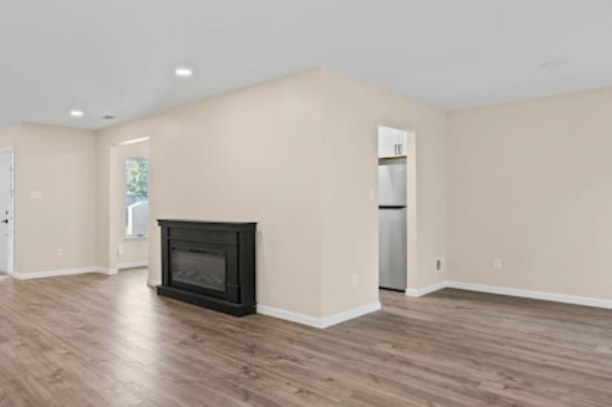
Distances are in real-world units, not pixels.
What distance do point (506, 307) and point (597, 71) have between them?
259 cm

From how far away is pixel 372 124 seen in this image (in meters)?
4.77

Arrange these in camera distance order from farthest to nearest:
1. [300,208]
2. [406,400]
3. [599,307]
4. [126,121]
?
[126,121]
[599,307]
[300,208]
[406,400]

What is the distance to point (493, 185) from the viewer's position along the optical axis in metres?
5.87

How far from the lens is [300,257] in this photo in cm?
423

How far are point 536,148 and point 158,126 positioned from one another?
16.1 ft

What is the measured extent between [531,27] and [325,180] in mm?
1985

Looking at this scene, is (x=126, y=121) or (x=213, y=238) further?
(x=126, y=121)

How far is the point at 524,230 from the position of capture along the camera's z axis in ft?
18.5

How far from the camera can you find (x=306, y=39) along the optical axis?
3414 mm

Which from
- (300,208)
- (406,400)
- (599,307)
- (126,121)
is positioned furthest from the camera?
(126,121)

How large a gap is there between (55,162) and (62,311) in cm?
346

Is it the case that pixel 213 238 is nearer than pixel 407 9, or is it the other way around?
pixel 407 9

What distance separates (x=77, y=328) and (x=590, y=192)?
567cm

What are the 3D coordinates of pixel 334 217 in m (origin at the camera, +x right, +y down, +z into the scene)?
(0.25, 0.14, 4.23)

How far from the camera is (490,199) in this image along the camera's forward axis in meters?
5.89

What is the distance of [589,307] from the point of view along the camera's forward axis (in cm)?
514

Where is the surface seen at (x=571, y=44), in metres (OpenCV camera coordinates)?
(2.16, -1.30, 3.79)

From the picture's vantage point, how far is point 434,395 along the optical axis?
2659mm

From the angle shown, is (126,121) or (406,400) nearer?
(406,400)

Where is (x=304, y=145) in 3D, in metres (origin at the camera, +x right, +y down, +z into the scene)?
(-0.03, -0.56, 4.18)

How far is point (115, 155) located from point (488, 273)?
6058 millimetres

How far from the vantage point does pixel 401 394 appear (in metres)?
2.67
